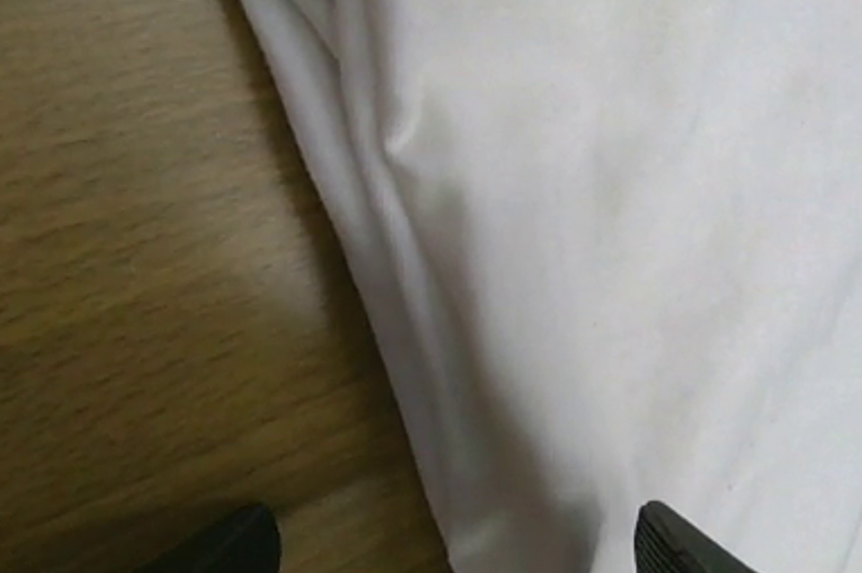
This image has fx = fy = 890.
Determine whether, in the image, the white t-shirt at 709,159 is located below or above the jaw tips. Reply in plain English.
The white t-shirt at 709,159 appears above the jaw tips in the image.
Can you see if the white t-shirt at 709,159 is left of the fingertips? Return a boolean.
False
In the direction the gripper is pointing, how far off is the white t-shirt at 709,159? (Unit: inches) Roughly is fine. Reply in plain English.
For the fingertips to be even with the white t-shirt at 709,159, the arm must advance 2 inches.
